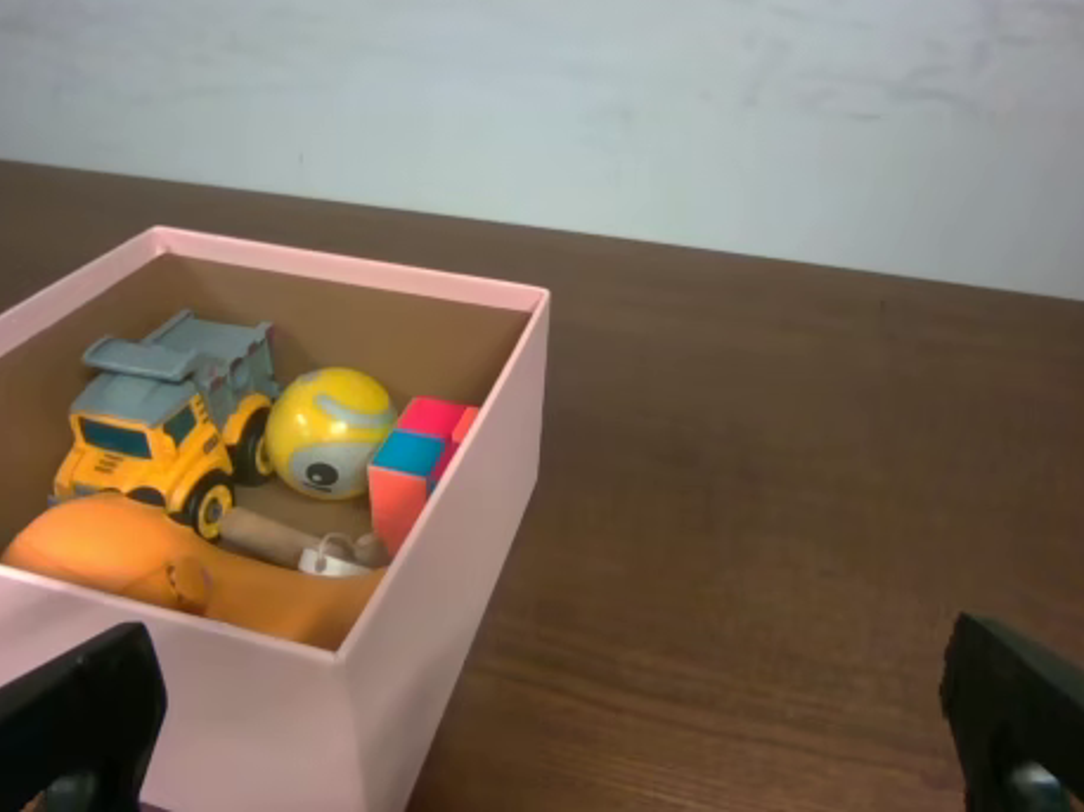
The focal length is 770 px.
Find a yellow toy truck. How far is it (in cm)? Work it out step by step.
Location: (173, 406)
Endpoints: (78, 396), (263, 436)
Span in pixels = √((263 - 78)² + (436 - 396)²) = 189 px
True span ≈ 7.3 cm
Depth = focal length × true span / span in pixels = 770 × 7.3 / 189 = 29.7 cm
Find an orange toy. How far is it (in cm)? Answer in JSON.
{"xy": [105, 543], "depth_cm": 23.4}
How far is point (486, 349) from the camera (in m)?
0.331
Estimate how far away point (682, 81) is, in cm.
54.3
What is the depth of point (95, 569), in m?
0.228
